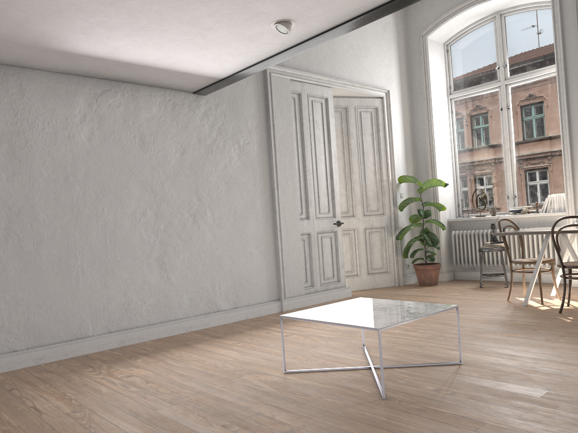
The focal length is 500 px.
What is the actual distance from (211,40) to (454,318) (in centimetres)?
335

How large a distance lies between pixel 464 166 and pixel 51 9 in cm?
634

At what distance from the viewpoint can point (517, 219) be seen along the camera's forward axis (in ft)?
23.1

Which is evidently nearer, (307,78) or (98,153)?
(98,153)

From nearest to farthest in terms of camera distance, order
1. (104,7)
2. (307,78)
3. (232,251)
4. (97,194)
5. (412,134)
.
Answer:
(104,7)
(97,194)
(232,251)
(307,78)
(412,134)

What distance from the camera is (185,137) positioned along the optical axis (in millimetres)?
5164

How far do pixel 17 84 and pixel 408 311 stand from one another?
3.58 meters

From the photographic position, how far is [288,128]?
6.13 m

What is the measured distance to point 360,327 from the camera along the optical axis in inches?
113

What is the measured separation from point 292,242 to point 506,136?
12.0 feet

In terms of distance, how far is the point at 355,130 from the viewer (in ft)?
23.9

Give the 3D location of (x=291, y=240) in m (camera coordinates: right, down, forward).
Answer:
(0.03, 0.24, 6.07)

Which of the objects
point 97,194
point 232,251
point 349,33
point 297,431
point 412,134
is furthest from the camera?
point 412,134

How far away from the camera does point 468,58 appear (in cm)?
772

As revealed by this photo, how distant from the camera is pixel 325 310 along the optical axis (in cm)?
346

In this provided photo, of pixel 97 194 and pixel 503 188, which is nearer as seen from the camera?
pixel 97 194

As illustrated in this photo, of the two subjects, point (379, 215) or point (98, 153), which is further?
point (379, 215)

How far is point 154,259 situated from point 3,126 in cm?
173

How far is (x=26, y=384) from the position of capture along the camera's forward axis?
356 cm

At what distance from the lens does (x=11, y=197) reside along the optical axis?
406 cm

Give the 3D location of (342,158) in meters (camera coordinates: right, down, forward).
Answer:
(0.77, -0.90, 7.22)

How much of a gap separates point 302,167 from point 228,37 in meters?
2.68

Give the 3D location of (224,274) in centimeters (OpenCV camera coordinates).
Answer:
(-70, 58, 539)
